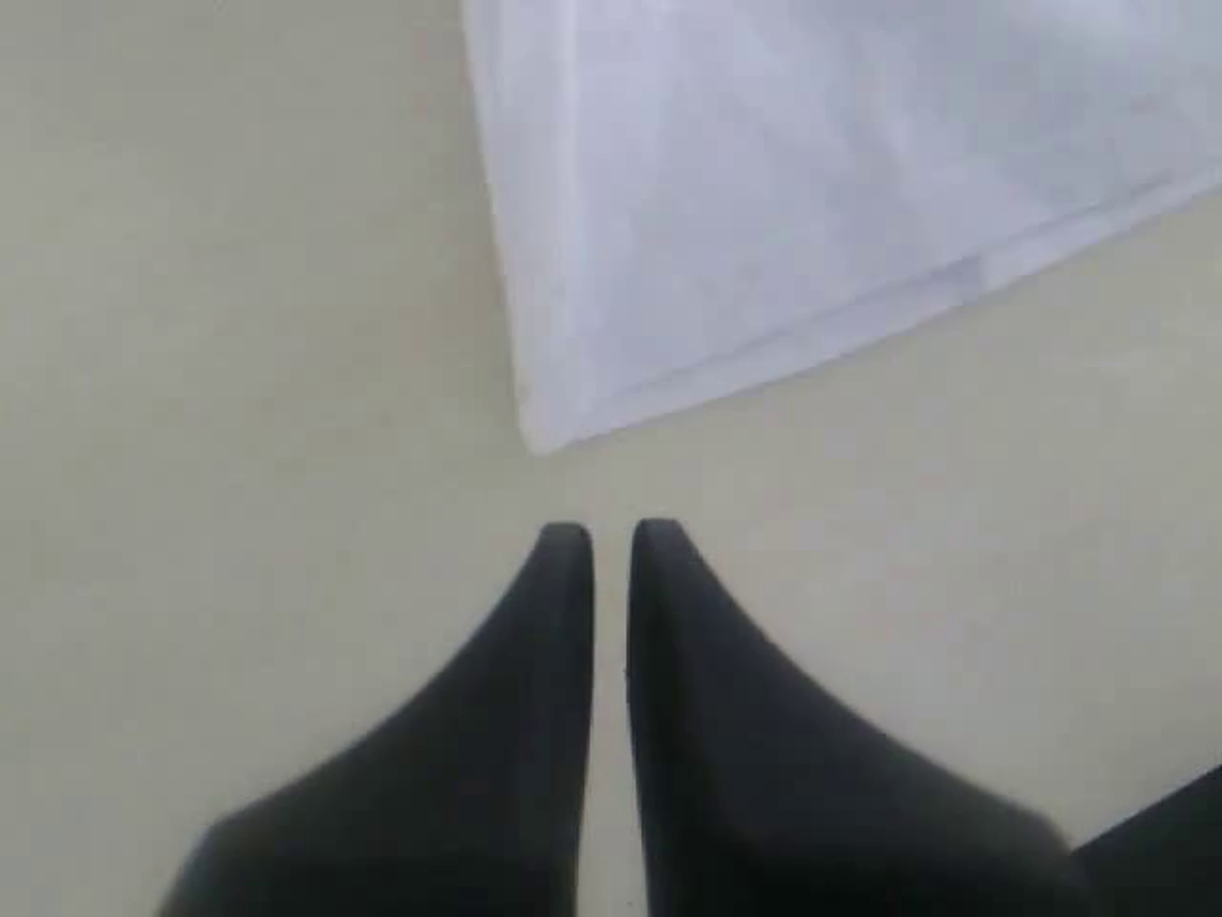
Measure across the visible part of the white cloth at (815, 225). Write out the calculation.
Actual size ~ 15.2 cm
Opposite edges: (497, 225), (1129, 225)
Apparent size = 1129 - 497 = 632 px
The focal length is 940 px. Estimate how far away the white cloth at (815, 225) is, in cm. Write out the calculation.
Distance = focal length * actual size / apparent size = 940 * 15.2 / 632 = 22.6 cm
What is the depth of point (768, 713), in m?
0.082
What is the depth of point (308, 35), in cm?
18.5
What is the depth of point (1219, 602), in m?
0.250
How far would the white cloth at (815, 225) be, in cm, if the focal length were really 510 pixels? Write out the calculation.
Distance = focal length * actual size / apparent size = 510 * 15.2 / 632 = 12.3 cm
